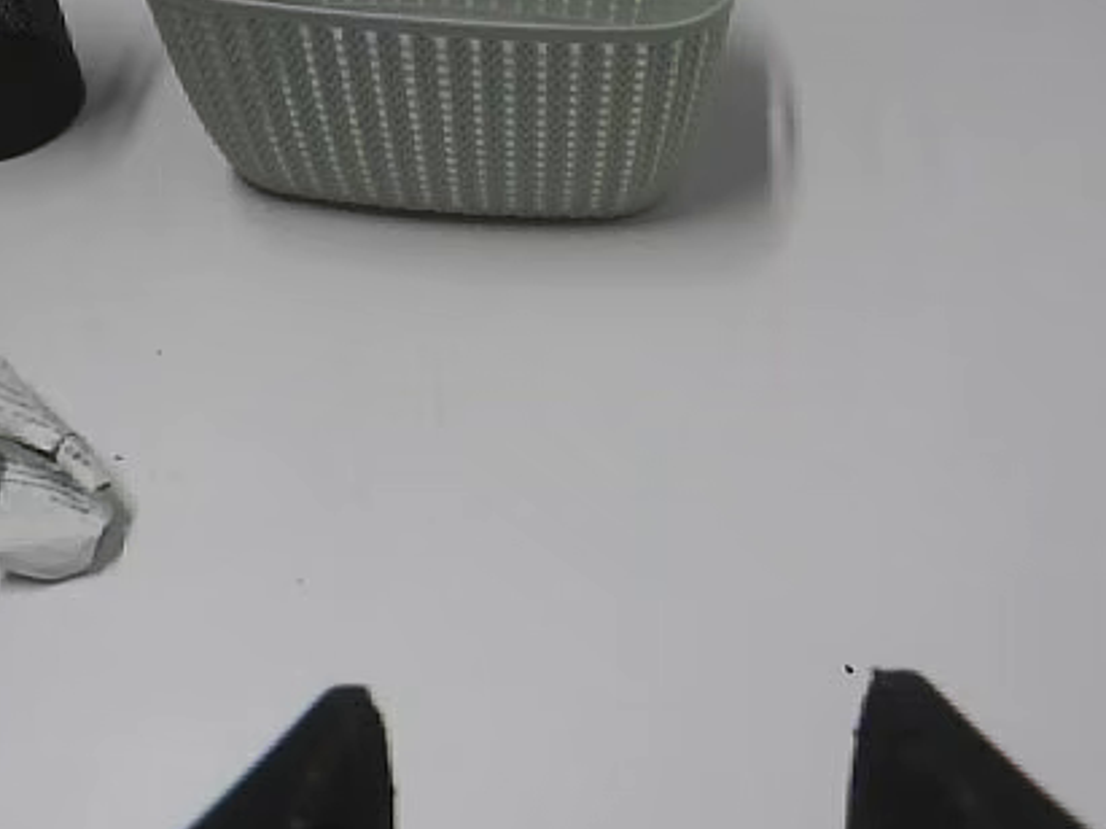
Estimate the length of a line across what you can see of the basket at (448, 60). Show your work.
Actual size ≈ 18.1 cm
Edge pixels: (176, 67), (711, 67)
Size in the image = 711 - 176 = 535 px
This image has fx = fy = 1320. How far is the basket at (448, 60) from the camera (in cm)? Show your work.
Depth = focal length × actual size / size in the image = 1320 × 18.1 / 535 = 44.7 cm
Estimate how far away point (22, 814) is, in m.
0.34
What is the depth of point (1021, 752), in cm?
36.7
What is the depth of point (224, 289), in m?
0.47
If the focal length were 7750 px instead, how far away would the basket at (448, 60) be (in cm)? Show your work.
Depth = focal length × actual size / size in the image = 7750 × 18.1 / 535 = 262.2 cm
